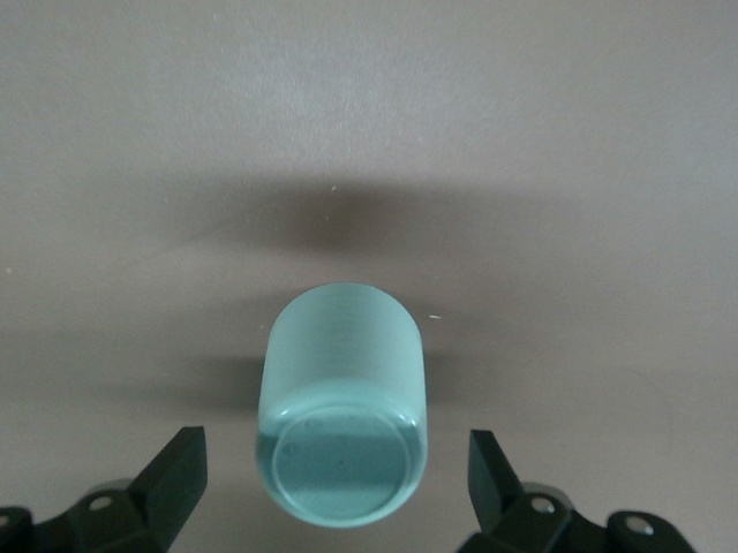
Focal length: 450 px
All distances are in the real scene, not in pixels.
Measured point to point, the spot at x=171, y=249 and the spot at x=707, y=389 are 28cm apart.
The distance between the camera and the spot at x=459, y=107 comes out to 19cm.
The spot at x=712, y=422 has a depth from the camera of 24cm.
